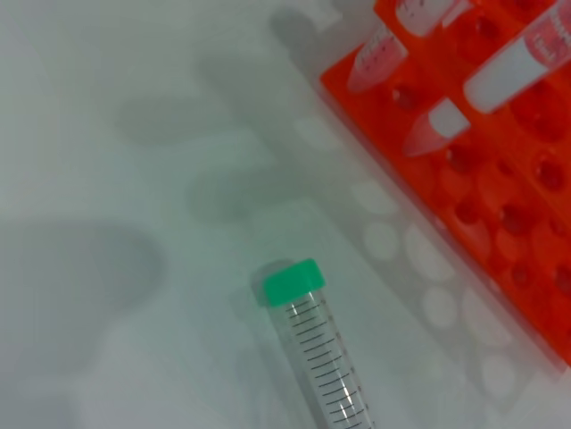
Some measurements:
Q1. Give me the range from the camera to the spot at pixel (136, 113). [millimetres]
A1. around 201 millimetres

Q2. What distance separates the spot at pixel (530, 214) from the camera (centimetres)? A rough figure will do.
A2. around 24 centimetres

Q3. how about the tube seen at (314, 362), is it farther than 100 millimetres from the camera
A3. yes

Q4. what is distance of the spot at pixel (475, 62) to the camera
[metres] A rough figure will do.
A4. around 0.20 metres

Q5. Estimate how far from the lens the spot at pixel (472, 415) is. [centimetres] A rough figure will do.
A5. around 21 centimetres

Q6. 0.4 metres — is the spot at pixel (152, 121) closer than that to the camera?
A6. yes

